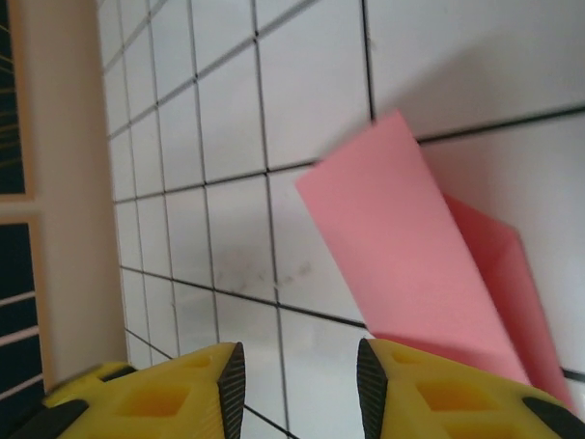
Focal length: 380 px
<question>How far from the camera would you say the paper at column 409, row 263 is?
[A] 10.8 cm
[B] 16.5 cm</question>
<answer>[B]</answer>
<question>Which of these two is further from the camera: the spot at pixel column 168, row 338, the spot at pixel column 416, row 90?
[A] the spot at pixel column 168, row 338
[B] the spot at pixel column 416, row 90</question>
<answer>[A]</answer>
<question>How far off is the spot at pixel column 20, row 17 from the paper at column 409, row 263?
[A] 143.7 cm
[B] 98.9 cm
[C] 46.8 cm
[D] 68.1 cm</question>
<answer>[D]</answer>
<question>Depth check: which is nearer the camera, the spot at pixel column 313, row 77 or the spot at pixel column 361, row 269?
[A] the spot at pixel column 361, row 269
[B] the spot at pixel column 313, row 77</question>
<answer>[A]</answer>
